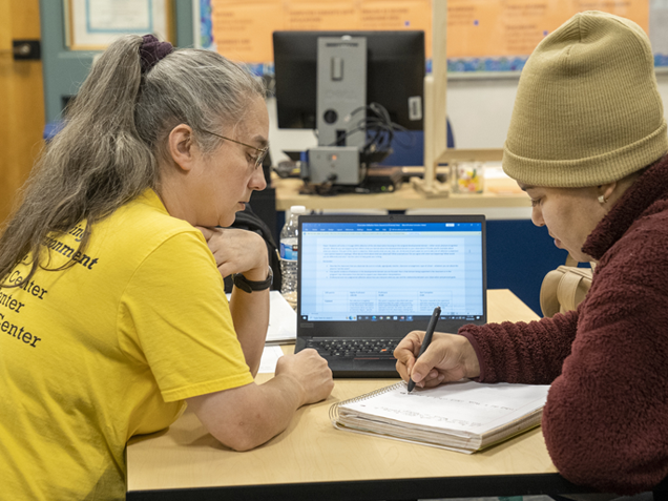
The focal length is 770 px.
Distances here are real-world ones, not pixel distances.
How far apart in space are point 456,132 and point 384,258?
226cm

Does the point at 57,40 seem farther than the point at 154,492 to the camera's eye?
Yes

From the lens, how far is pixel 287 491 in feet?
3.04

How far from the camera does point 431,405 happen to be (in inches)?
43.5

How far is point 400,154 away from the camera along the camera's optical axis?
12.1 feet

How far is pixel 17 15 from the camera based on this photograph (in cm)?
382

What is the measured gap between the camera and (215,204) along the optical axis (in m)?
1.15

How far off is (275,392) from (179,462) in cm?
16

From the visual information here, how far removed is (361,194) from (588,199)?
1.88 meters

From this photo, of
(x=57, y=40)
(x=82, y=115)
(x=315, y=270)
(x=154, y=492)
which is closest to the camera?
(x=154, y=492)

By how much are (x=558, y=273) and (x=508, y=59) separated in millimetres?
2499

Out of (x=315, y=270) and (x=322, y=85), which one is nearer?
(x=315, y=270)

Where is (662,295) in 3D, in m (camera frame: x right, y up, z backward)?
(0.37, -0.05, -0.85)

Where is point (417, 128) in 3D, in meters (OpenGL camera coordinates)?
(0.34, 0.49, -3.07)

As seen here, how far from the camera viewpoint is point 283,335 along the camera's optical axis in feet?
5.06

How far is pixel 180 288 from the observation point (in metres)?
0.97

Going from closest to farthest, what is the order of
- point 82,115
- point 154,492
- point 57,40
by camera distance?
point 154,492
point 82,115
point 57,40

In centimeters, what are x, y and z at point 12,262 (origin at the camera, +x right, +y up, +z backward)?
(-45, -2, -110)

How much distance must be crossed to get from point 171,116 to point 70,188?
174mm

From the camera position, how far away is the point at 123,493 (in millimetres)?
1057

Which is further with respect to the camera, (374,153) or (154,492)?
(374,153)

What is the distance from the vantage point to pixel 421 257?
148 centimetres

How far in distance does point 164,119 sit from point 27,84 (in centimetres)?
314
